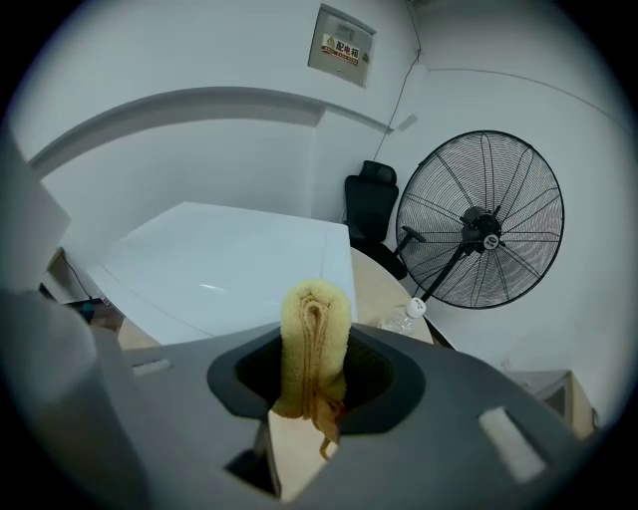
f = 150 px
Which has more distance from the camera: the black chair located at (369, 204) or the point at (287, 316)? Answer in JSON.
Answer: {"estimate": "black chair located at (369, 204)"}
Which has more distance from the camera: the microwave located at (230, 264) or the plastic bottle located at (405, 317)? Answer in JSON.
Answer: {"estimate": "plastic bottle"}
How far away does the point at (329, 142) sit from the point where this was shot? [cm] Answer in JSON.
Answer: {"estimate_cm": 96.3}
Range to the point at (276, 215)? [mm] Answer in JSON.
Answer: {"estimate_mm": 323}
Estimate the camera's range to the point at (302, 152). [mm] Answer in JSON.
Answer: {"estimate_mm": 1016}
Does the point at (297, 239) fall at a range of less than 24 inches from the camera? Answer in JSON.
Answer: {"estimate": true}
